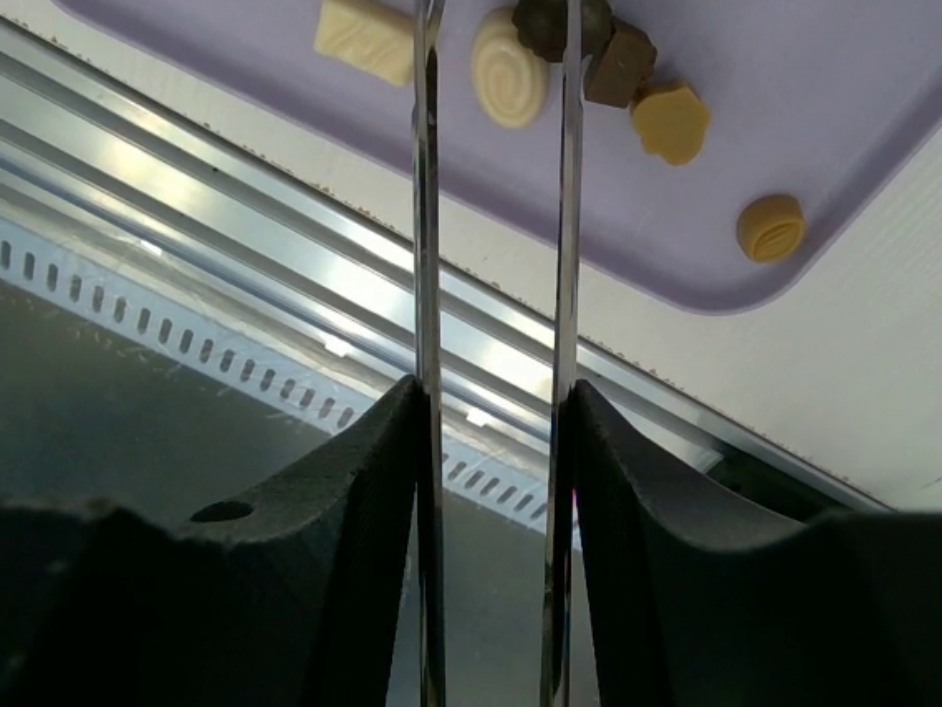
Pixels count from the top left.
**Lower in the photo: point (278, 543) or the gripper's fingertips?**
point (278, 543)

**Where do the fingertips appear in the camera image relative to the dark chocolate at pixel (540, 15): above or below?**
below

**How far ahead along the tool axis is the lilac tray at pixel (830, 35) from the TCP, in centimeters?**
about 12 centimetres

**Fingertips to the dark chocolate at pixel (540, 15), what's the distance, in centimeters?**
about 12 centimetres

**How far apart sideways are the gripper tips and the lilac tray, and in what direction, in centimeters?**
11 centimetres to the right

